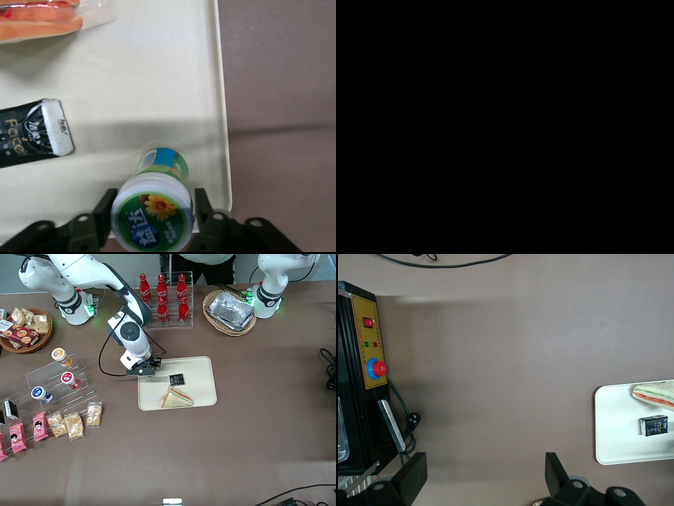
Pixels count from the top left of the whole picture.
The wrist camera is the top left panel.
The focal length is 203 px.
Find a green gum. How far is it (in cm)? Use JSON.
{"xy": [152, 220], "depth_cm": 12.6}
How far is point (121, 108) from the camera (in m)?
0.199
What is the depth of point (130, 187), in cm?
12.6
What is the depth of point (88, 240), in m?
0.081
